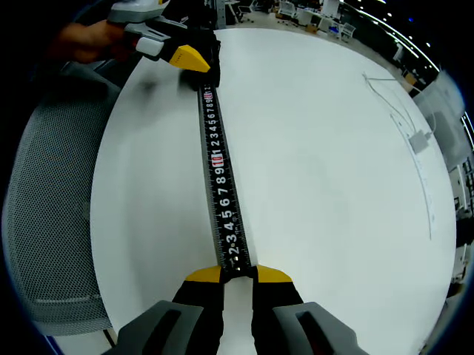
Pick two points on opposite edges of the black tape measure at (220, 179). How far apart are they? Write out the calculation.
Actual size ≈ 2.3 cm
Endpoints: (207, 183), (233, 177)
Size in pixels = √((233 − 207)² + (183 − 177)²) = 27 px
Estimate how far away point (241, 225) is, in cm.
11.5
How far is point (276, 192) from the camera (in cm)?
13.8
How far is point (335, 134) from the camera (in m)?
0.156
